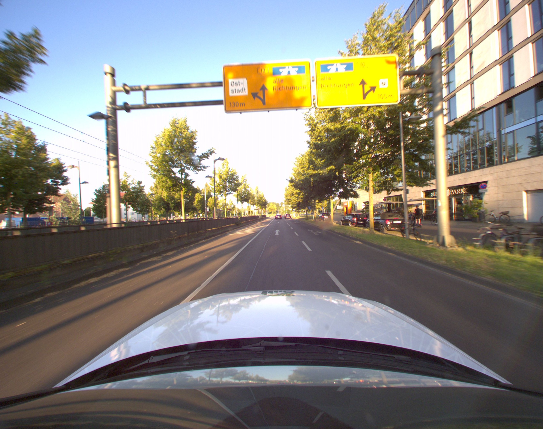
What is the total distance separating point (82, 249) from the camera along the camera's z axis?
5.65 metres

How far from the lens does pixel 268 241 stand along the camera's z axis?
39.2ft

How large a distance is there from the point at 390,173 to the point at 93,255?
14.7 meters

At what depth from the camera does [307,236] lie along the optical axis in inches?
560

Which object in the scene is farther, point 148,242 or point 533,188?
point 533,188

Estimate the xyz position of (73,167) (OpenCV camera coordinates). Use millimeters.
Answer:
(-18004, -4037, 18087)

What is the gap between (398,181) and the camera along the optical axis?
11.7 m

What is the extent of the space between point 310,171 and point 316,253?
13.6 meters

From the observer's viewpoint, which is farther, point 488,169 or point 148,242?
point 488,169

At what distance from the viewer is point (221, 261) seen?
6.93 meters

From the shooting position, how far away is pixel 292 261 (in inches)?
268

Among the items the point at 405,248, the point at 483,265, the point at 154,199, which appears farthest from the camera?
the point at 154,199

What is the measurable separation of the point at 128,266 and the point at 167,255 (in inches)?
75.6

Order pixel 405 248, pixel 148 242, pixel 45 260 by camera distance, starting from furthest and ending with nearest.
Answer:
pixel 148 242
pixel 405 248
pixel 45 260

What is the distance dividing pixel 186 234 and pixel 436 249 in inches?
468

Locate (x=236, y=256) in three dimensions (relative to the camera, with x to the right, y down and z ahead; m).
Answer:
(-1.47, 1.61, 7.71)

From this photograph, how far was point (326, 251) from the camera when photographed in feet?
28.0

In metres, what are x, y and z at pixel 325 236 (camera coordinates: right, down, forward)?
(3.48, 1.60, 14.03)

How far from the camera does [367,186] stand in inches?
520

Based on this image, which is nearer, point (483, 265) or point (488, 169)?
point (483, 265)

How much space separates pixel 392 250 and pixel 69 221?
55.3m

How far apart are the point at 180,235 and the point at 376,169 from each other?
1272 cm

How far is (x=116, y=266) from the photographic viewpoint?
19.9 ft
